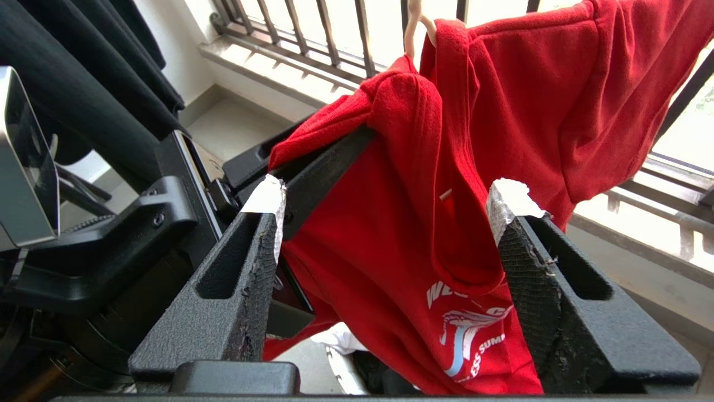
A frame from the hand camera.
### Camera-to-point at <170, 46> range?
[A] 6.16m [B] 2.89m [C] 0.64m [D] 1.36m
[D]

### Guess how far the point at <266, 80> is from the lens.
[A] 0.61m [B] 4.64m [C] 2.36m [D] 1.20m
[D]

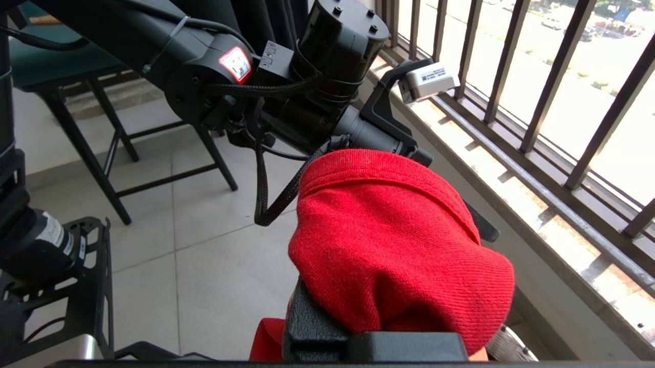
### Camera-to-point at <632, 40> range?
[A] 0.53m [B] 0.15m [C] 0.28m
[A]

### Guess how far the point at <171, 228> is from the lens.
[A] 1.20m [B] 2.30m
[A]

